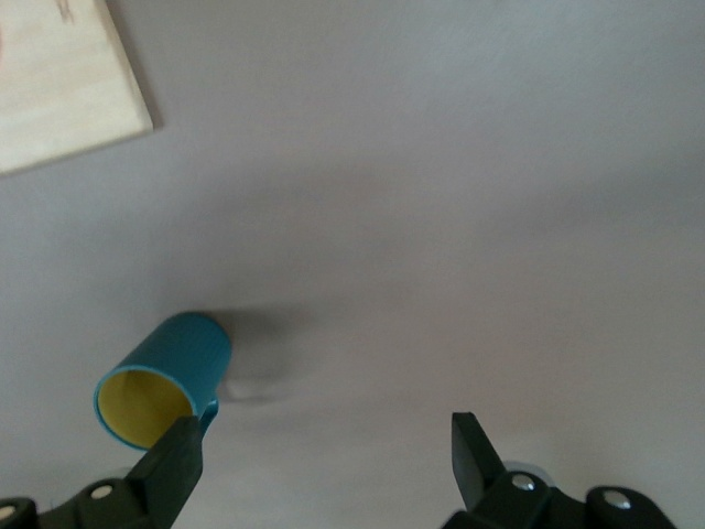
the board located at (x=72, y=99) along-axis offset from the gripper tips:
18.6 cm
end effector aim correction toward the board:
Left by 20.7 cm, up by 16.9 cm
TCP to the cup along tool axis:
21.5 cm
